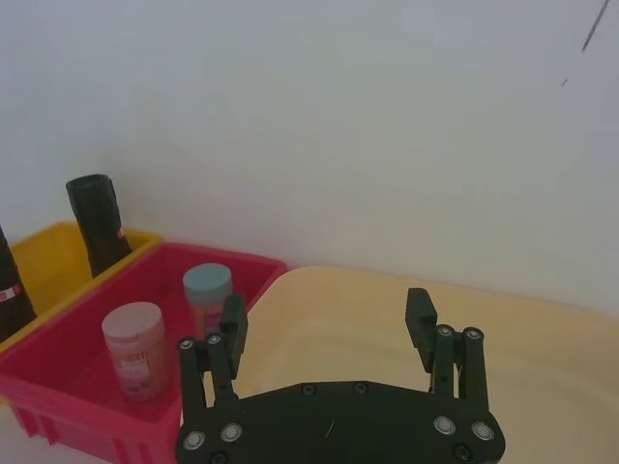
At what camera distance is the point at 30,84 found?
0.485m

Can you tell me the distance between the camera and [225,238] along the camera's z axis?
48.2 cm

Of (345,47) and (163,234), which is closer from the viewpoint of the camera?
(345,47)

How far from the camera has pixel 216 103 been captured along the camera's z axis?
41.3 centimetres

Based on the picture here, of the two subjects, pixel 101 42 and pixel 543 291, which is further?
pixel 101 42

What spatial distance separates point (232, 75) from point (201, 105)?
0.179 ft

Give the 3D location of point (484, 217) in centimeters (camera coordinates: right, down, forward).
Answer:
(16.3, -1.3, 35.7)

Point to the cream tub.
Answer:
[521, 328]

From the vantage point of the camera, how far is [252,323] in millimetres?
361

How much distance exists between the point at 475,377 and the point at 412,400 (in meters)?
0.034

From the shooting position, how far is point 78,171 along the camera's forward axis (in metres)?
0.520

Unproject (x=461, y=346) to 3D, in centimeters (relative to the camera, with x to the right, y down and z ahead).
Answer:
(5.8, 4.4, 14.5)

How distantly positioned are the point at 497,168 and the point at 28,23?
21.38 inches

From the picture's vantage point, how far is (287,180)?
0.422 meters

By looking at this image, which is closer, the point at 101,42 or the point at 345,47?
the point at 345,47

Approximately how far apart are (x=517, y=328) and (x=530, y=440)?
0.337 feet

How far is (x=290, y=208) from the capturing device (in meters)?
0.436

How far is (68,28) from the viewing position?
1.406 ft
